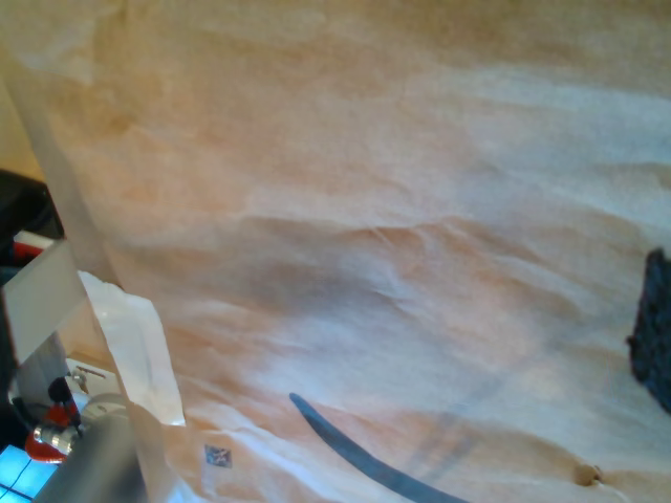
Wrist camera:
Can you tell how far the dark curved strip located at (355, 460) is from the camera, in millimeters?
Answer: 388 millimeters
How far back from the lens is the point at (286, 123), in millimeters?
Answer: 262 millimeters
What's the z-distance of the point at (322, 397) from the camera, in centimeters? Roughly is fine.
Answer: 36 centimeters
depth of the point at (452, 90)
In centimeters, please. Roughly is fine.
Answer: 23 centimeters
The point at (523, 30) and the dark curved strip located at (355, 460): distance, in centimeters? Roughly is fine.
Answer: 27 centimeters
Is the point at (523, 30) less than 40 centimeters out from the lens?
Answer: yes
